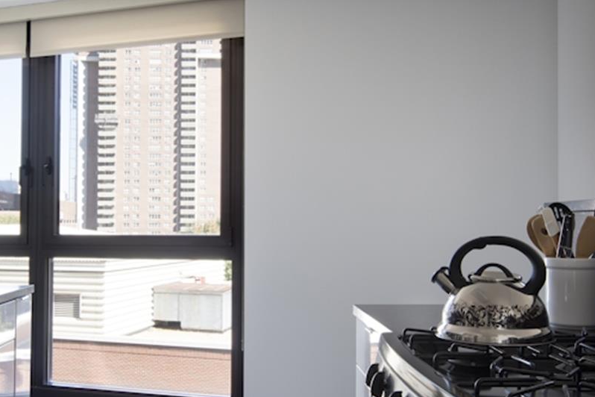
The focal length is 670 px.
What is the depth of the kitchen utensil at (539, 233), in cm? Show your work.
Endpoints: (531, 216), (555, 257)
Actual size ≈ 13.0 cm
Size in the image = √((555 - 531)² + (257 - 216)²) = 48 px
Depth = focal length · actual size / size in the image = 670 · 13.0 / 48 = 181.5 cm
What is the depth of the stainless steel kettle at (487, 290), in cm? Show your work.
Endpoints: (431, 279), (546, 278)
Actual size ≈ 23.3 cm
Size in the image = √((546 - 431)² + (279 - 278)²) = 115 px
Depth = focal length · actual size / size in the image = 670 · 23.3 / 115 = 135.7 cm
